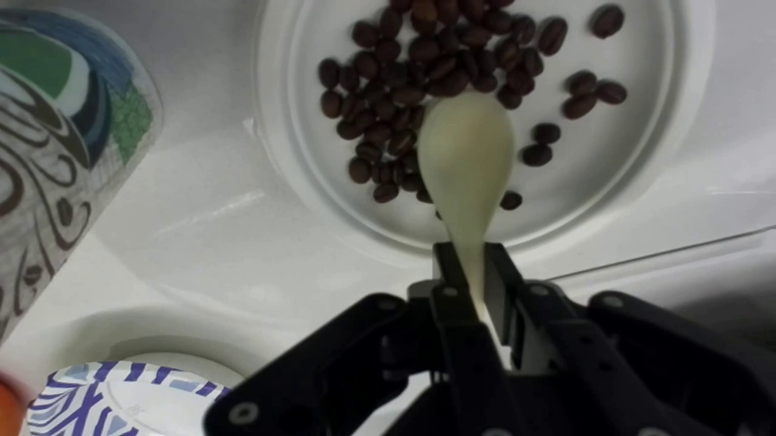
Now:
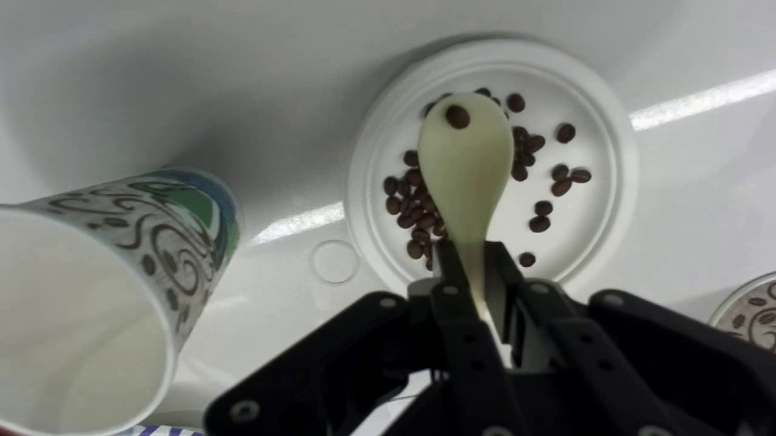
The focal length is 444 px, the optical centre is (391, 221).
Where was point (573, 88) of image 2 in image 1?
out of view
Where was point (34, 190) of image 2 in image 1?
out of view
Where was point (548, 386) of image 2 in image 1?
on the gripper
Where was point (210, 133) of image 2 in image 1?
out of view
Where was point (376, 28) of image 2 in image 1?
out of view
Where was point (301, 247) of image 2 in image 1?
[241, 126]
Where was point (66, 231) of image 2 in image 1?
out of view
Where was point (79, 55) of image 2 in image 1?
out of view
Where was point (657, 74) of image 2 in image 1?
out of view
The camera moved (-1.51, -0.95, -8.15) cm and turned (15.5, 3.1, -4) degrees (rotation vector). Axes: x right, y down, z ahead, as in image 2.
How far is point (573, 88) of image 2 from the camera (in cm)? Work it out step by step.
In image 1: out of view, so can't triangulate
Estimated depth ≈ 22.0 cm
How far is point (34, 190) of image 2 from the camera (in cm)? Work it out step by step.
In image 1: out of view, so can't triangulate
Estimated depth ≈ 24.8 cm
